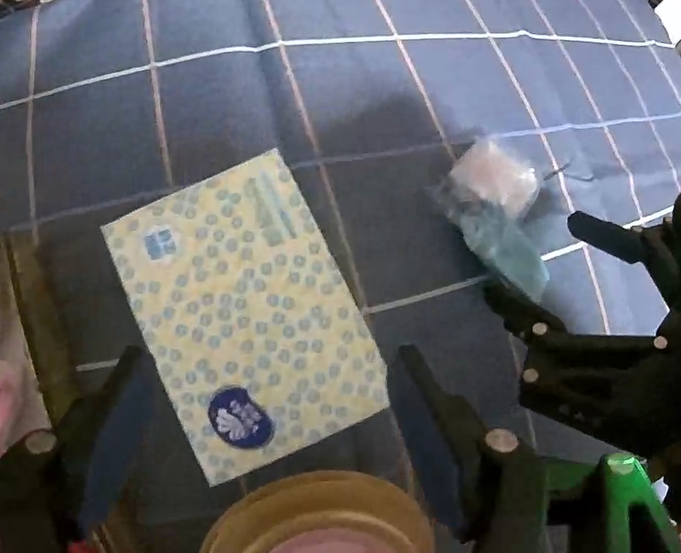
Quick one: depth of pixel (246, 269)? 18.4 cm
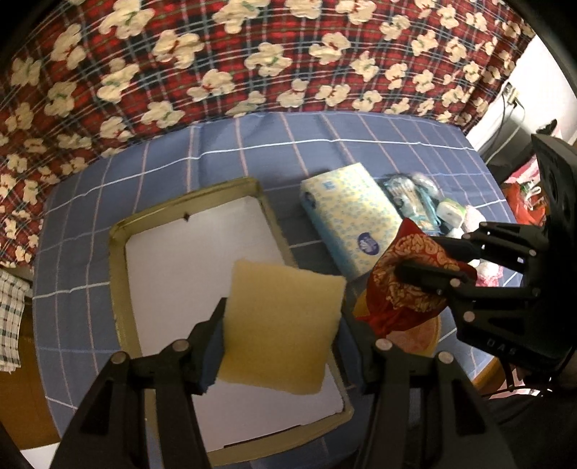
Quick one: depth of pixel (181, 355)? 6.9 cm
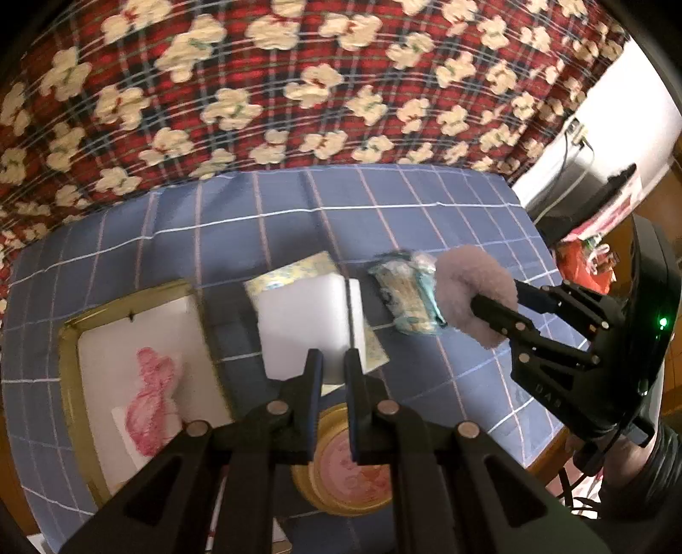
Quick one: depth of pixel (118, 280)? 25.9 cm
